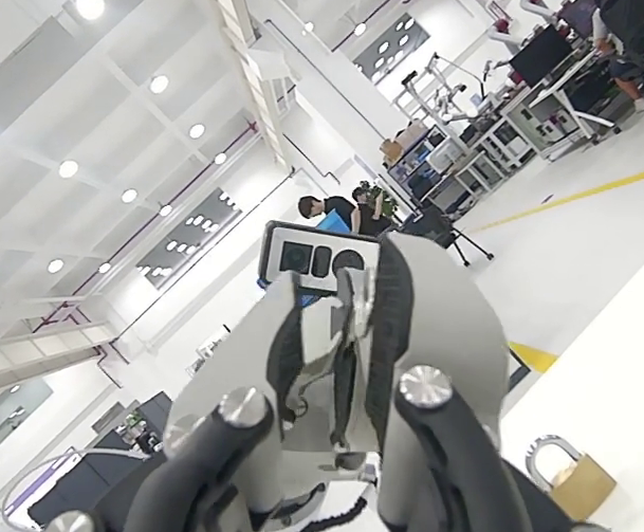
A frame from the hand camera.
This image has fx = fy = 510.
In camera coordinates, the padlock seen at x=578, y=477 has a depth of 35.9 centimeters.
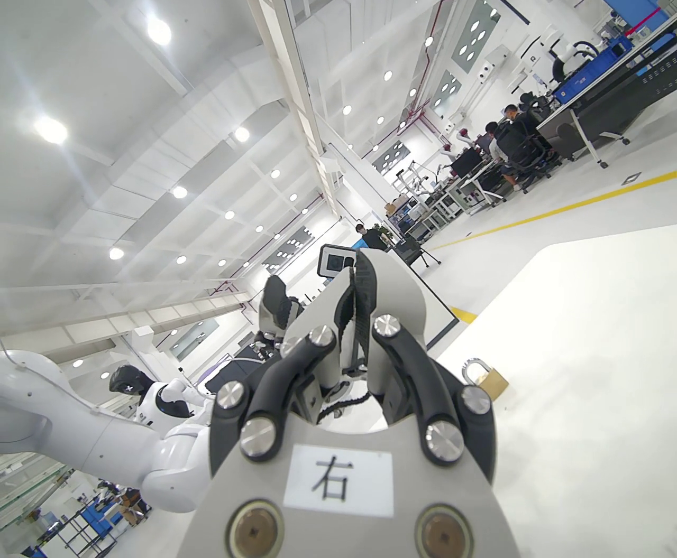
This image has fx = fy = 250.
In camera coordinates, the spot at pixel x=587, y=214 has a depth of 194.3 centimeters.
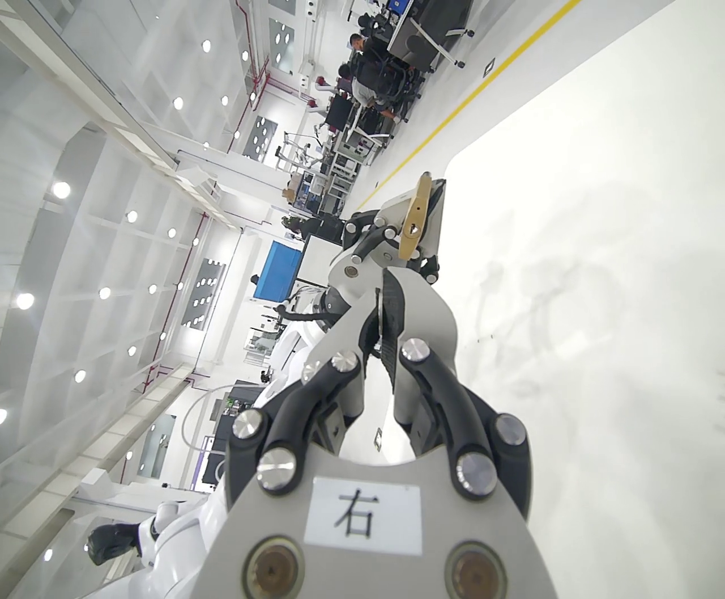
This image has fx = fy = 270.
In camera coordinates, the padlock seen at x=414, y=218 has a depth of 17.7 centimeters.
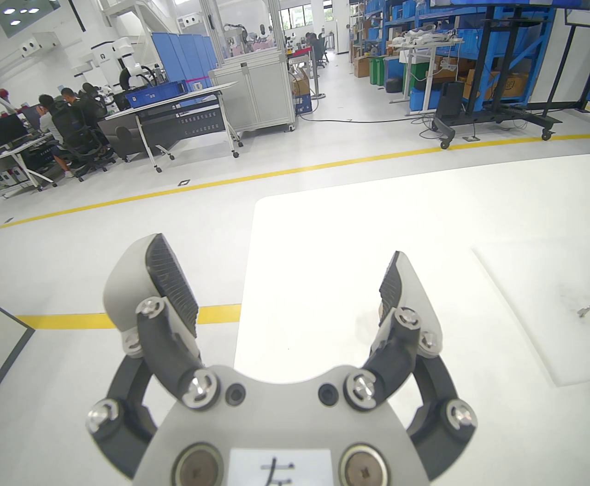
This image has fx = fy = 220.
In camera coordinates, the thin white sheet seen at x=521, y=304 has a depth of 25.8 centimeters.
